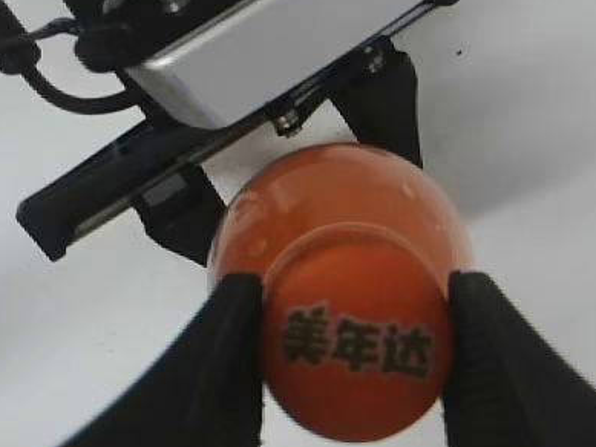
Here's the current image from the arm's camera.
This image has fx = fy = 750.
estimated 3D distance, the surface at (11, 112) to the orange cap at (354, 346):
28.1 centimetres
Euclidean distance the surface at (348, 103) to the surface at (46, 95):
9.7 centimetres
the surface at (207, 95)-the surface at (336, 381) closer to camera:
The surface at (336, 381)
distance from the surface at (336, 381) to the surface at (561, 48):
27.4 centimetres
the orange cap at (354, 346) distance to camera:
10.4 centimetres
